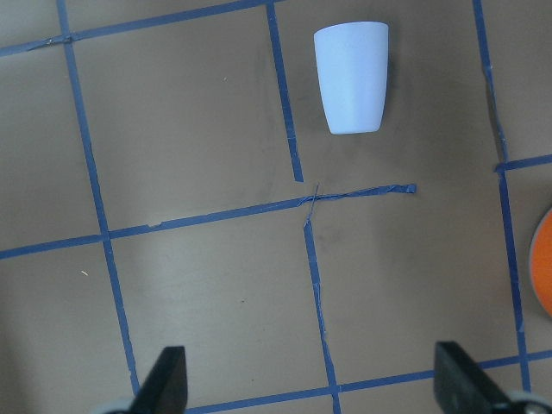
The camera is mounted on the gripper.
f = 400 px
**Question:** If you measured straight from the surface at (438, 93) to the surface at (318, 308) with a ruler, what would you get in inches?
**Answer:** 11.5 inches

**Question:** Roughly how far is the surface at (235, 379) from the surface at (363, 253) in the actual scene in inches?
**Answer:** 8.8 inches

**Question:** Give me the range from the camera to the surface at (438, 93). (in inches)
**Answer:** 18.4 inches

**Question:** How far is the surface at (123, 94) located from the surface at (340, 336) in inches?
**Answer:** 15.4 inches

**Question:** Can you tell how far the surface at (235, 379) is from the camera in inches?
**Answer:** 19.6 inches

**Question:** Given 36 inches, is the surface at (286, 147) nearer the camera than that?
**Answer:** yes

